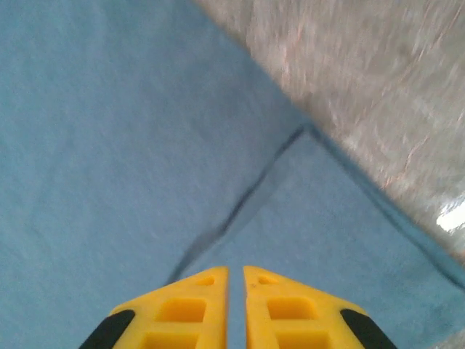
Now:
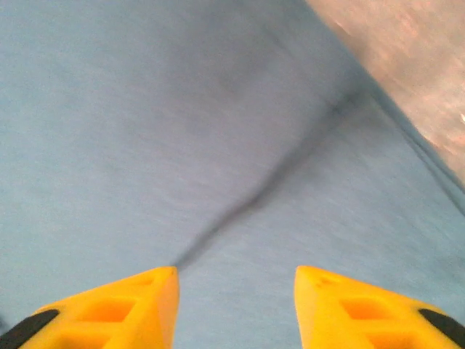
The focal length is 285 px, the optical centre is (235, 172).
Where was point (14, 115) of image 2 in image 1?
[37, 272]
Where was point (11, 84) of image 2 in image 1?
[39, 251]
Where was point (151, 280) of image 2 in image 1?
on the gripper
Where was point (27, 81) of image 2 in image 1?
[53, 251]
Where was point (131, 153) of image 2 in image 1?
hidden
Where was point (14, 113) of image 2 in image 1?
[37, 271]
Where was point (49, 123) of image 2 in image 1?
[67, 283]
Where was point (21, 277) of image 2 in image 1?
out of view
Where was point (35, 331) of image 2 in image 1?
on the gripper
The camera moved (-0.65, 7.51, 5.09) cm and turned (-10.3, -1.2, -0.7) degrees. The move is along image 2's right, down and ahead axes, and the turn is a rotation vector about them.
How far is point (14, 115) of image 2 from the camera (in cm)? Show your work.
In image 1: (37, 272)
Lens distortion: small
With the camera's turn undone = (37, 272) rotated by (10.3, 1.2, 0.7) degrees = (53, 214)
Parallax in y = 214 − 115 = 99 px
Pixels from centre = 214 − 172 = 42 px
Depth = (focal length × move down − pixels from centre × move ahead) / parallax = (285 × 7.51 − 42 × 5.09) / 99 = (2140.35 − 213.78) / 99 = 1926.57 / 99 = 19.5 cm
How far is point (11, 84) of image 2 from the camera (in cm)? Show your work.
In image 1: (39, 251)
Lens distortion: small
With the camera's turn undone = (39, 251) rotated by (10.3, 1.2, 0.7) degrees = (53, 195)
Parallax in y = 195 − 84 = 111 px
Pixels from centre = 195 − 172 = 23 px
Depth = (focal length × move down − pixels from centre × move ahead) / parallax = (285 × 7.51 − 23 × 5.09) / 111 = (2140.35 − 117.07) / 111 = 2023.28 / 111 = 18.2 cm
